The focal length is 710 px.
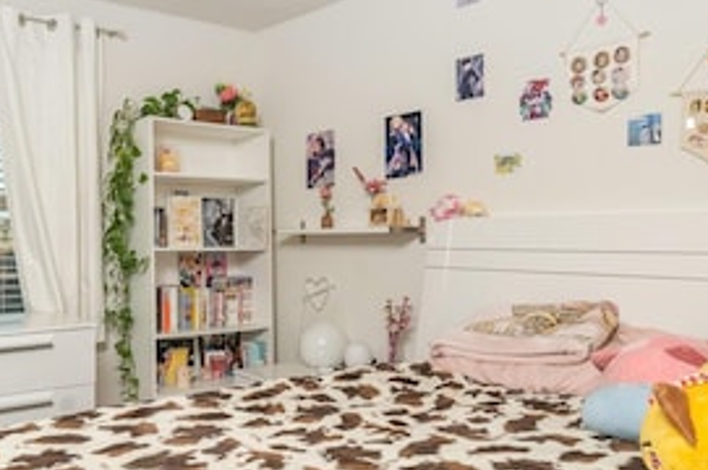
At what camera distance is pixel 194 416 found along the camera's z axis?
176cm

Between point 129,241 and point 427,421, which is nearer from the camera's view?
point 427,421

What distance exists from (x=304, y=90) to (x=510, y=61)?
4.06 ft

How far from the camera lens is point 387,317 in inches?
135

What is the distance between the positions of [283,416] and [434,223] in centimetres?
158

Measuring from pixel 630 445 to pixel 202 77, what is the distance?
2.98 meters

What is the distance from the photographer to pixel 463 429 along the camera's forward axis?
1.83 metres

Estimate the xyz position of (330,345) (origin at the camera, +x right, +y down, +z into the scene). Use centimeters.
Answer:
(-14, 54, 346)

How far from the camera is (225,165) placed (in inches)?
156

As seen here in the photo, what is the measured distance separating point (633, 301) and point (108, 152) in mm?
2388

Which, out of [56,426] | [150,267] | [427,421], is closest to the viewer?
[56,426]

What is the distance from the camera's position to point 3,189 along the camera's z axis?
3.09 metres

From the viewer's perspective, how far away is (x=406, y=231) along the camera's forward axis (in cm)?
340

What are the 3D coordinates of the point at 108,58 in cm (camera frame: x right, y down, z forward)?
(-127, -91, 351)

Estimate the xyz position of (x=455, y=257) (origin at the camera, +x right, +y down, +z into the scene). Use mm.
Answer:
(391, 99, 3139)

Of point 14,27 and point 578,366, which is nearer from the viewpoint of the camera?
point 578,366

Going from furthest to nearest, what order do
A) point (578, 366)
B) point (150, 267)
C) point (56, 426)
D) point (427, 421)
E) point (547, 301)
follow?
1. point (150, 267)
2. point (547, 301)
3. point (578, 366)
4. point (427, 421)
5. point (56, 426)

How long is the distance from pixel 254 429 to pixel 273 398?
1.08 feet

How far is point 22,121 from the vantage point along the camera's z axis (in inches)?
119

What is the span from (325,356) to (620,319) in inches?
52.5

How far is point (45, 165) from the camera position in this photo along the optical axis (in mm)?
3098

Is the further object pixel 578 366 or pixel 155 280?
pixel 155 280

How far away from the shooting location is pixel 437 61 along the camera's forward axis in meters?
3.32
